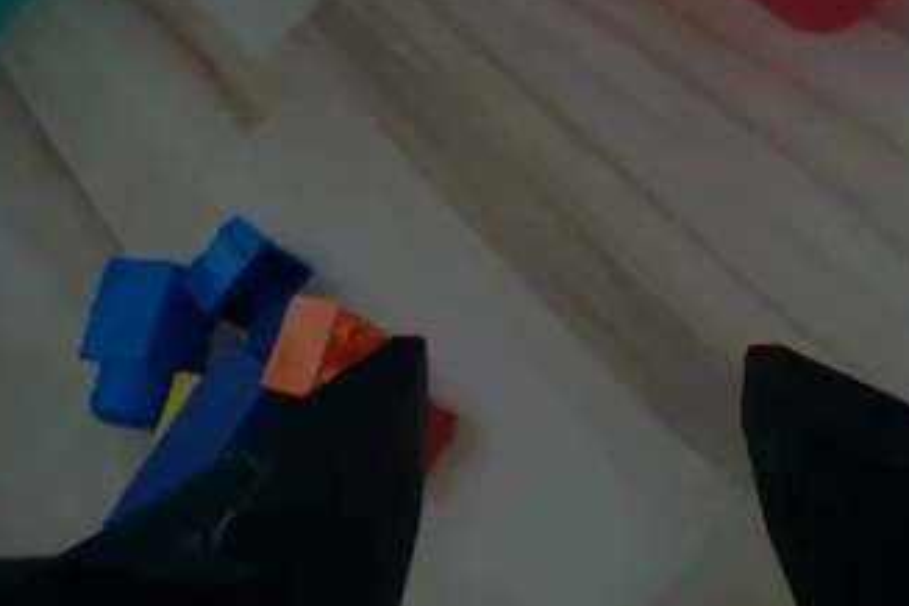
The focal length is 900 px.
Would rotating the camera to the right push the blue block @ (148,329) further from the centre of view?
Yes
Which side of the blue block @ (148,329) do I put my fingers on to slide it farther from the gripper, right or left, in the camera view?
Right
